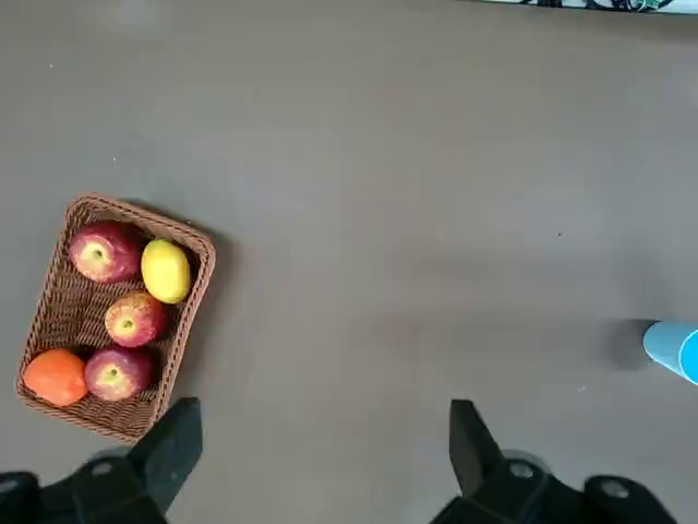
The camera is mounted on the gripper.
Operator: Are the camera and the surface at (168, 266) less than 1000 mm apart? Write 1 for yes and 0 for no.
Robot: 1
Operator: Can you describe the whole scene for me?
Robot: A plain grey surface fills most of the view, with a woven basket of fruit on the left and a blue cup at the right edge. Two black gripper fingers reach in from the bottom. Some wires and a bit of green show at the top right corner.
Operator: For this image, is the cup located at (675, 346) less than 240 mm away from the camera? Write 1 for yes and 0 for no.
Robot: 0
Operator: please estimate depth for the surface at (296, 150)
[mm] No need to be exact. Number only.
Robot: 579
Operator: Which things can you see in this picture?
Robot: I can see a woven basket, three red apples, a yellow fruit, an orange fruit, a blue cup, black gripper parts and some wires.
Operator: How far into the scene is the surface at (46, 20), counting from the camera (mm)? No need to be exact. Number only.
Robot: 566
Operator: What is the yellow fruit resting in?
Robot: The yellow fruit is in a brown woven basket.
